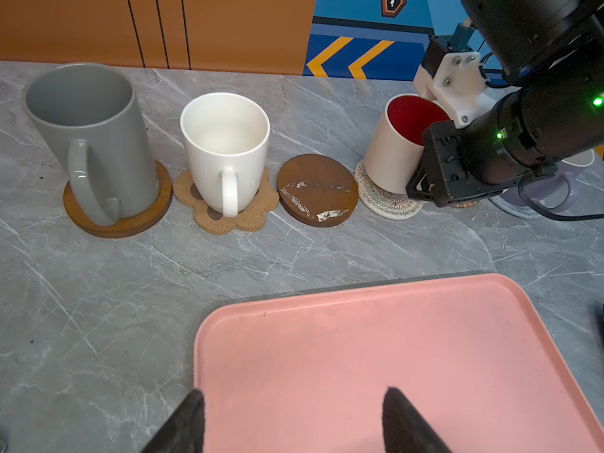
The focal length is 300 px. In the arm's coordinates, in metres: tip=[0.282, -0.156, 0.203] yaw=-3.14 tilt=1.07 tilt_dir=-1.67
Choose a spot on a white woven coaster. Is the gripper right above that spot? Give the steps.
White woven coaster: at (382, 204)
Spot straight below the gripper: (249, 436)
Gap right in the image ~ 0.157 m
Gap up in the image ~ 0.246 m
Image right, in the arm's axes = (cos(yaw), sin(yaw)) = (cos(-3.14), sin(-3.14)) = (-1.000, -0.002)
Image up, in the arm's axes = (-sin(yaw), cos(yaw)) = (0.002, -1.000)
Move = gap right * image right + gap up * image up = 0.157 * (-1.000, -0.002) + 0.246 * (0.002, -1.000) = (-0.157, -0.246) m
Goal = tip + move = (0.282, -0.156) + (-0.157, -0.246) = (0.125, -0.402) m
Distance to move = sqrt((-0.157)**2 + (-0.246)**2) = 0.292 m
Lined up (within 0.02 m)? 0.292 >= 0.02, so no
